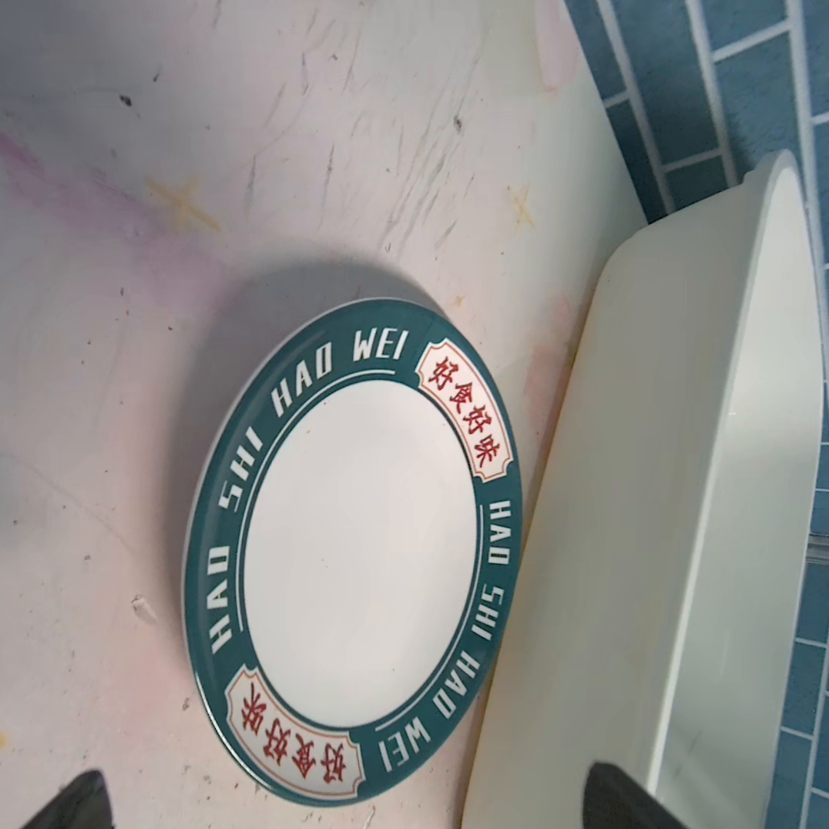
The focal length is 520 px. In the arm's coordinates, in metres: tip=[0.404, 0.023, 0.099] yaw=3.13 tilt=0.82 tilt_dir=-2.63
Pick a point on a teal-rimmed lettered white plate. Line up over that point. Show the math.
Teal-rimmed lettered white plate: pixel (357, 522)
Spot straight below the gripper: (142, 651)
Offset right in the image: about 0.084 m
Offset up in the image: about 0.029 m
Image right, in the arm's axes = (cos(yaw), sin(yaw)) = (cos(3.13), sin(3.13)) = (-1.000, 0.012)
Image up, in the arm's axes = (-sin(yaw), cos(yaw)) = (-0.012, -1.000)
Move = offset right * image right + offset up * image up = 0.084 * (-1.000, 0.012) + 0.029 * (-0.012, -1.000) = (-0.084, -0.028) m
Goal = tip + move = (0.404, 0.023) + (-0.084, -0.028) = (0.320, -0.005) m
Distance to move = sqrt((-0.084)^2 + (-0.028)^2) = 0.089 m
Lined up before the move (within 0.02 m)? 0.089 >= 0.02, so no
